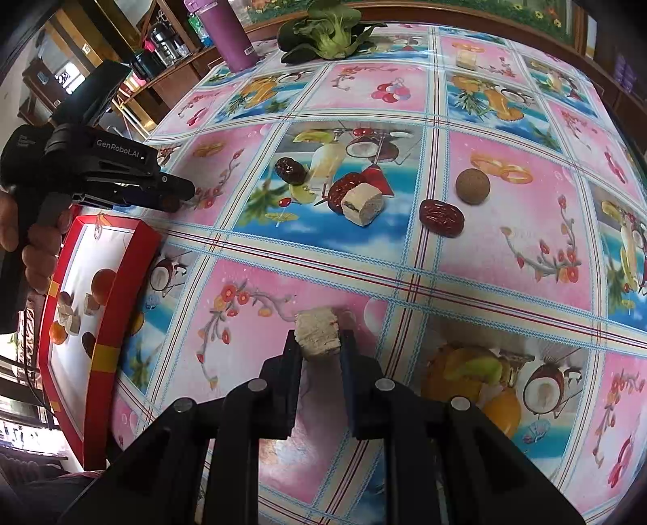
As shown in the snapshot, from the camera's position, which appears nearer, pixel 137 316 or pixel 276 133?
pixel 137 316

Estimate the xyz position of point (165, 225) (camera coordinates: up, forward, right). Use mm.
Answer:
(47, 210, -153)

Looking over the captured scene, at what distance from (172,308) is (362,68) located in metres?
0.34

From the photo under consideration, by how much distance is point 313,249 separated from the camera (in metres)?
0.15

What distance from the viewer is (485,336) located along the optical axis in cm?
10.9

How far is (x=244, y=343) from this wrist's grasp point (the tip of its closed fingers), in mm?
50

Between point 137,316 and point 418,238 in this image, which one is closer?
point 418,238

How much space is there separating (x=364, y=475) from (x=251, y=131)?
303mm

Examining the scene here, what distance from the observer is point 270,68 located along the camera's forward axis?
11.93 inches

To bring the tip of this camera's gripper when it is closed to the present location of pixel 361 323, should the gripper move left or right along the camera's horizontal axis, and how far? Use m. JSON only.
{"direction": "right", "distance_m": 0.021}

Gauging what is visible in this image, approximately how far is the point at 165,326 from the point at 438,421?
0.19m

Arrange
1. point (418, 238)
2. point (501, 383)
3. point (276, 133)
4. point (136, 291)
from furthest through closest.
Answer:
point (276, 133) → point (136, 291) → point (418, 238) → point (501, 383)

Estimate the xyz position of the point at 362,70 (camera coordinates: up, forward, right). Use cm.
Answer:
(25.3, 23.1, 5.2)

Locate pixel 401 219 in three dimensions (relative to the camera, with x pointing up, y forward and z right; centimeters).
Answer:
(3.3, 14.6, 5.0)

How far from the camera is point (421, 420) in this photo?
0.06 metres

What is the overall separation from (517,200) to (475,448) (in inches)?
6.29

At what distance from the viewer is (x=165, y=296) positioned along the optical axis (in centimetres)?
17.5

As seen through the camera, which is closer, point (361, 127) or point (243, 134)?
point (361, 127)

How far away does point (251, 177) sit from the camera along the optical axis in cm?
19.7

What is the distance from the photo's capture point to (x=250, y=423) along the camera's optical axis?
62mm

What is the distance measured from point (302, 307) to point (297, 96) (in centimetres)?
24.2

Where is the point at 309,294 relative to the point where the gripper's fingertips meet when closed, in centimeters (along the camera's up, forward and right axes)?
(2.4, 1.5, -0.8)

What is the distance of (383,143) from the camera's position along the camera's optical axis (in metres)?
0.17

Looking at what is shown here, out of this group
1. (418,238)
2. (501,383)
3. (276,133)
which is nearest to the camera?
(501,383)

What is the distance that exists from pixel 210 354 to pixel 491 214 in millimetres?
204

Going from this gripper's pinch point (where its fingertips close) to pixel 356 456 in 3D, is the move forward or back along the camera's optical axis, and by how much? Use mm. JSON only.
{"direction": "back", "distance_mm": 27}

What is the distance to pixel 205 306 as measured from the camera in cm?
16.1
